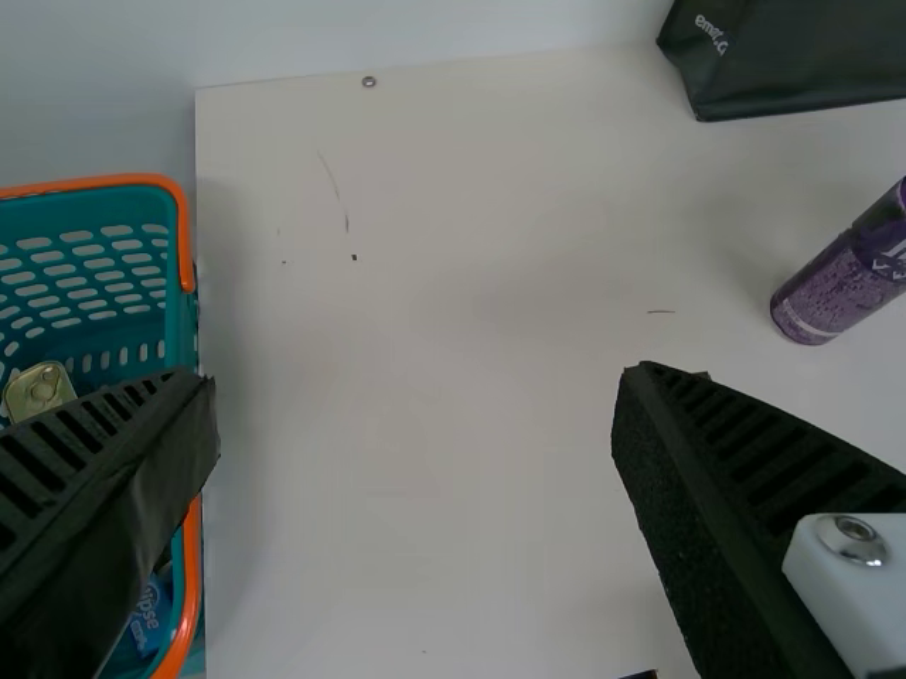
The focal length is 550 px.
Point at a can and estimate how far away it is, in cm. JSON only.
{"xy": [837, 290], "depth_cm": 38.5}
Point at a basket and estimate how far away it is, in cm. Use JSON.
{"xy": [181, 320], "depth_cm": 37.7}
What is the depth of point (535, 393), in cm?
41.8
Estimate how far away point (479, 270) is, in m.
0.46
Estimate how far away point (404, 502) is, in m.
0.38
